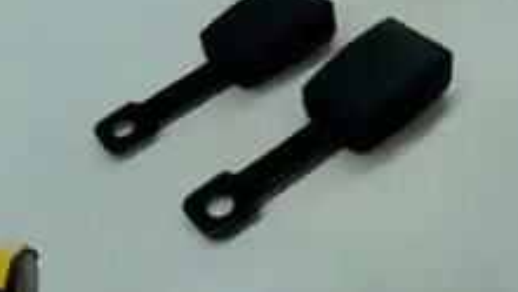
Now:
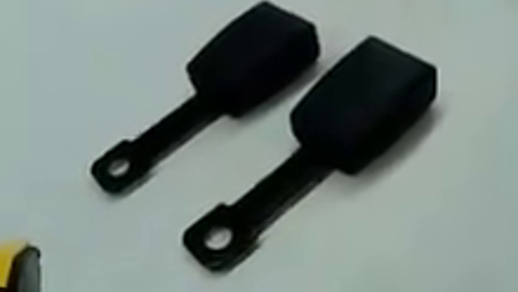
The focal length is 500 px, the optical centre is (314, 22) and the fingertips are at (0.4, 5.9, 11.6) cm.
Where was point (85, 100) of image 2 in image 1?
[94, 63]
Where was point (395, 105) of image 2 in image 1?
[409, 87]
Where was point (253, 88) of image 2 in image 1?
[266, 60]
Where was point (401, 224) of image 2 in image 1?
[409, 207]
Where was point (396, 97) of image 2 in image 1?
[411, 80]
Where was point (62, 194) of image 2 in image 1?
[64, 154]
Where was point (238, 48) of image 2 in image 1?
[254, 20]
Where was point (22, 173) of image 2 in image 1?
[25, 136]
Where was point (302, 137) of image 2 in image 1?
[312, 112]
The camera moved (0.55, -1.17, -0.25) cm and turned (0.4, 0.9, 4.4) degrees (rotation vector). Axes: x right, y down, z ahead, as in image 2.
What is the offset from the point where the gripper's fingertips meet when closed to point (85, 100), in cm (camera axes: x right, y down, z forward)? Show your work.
Same point in image 1: (94, 63)
Lens distortion: too large to triangulate
Depth by eye ≈ 29.5 cm
Right of the camera ≈ -14.7 cm
Down from the camera ≈ 5.0 cm
Offset = (right, down, depth) - fingertips = (-14.7, 5.0, 29.5) - (0.4, 5.9, 11.6) = (-15.1, -0.9, 17.9) cm
Would closing now pinch that exact spot? no
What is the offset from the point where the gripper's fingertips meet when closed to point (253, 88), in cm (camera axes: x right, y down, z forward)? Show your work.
Same point in image 1: (266, 60)
Lens distortion: small
Corrected for the turn = (266, 60) rotated by (-0.4, -0.9, -4.4) degrees = (261, 67)
Shift in y = 67 - 88 = -21 px
Pixels from centre = 67 - 22 = 45 px
Depth = (focal length * move down - pixels from centre * move ahead) / shift = (500 * (-1.17) - 45 * (-0.25)) / (-21) = (-585 - (-11.25)) / (-21) = -573.75 / (-21) = 27.3 cm
Right of the camera = (x - centre x) * depth / focal length = (253 - 314) * 27.3 / 500 = -3.3 cm
Down from the camera = (y - centre y) * depth / focal length = (88 - 22) * 27.3 / 500 = 3.6 cm
Offset = (right, down, depth) - fingertips = (-3.3, 3.6, 27.3) - (0.4, 5.9, 11.6) = (-3.7, -2.3, 15.7) cm
Would closing now pinch that exact spot? no
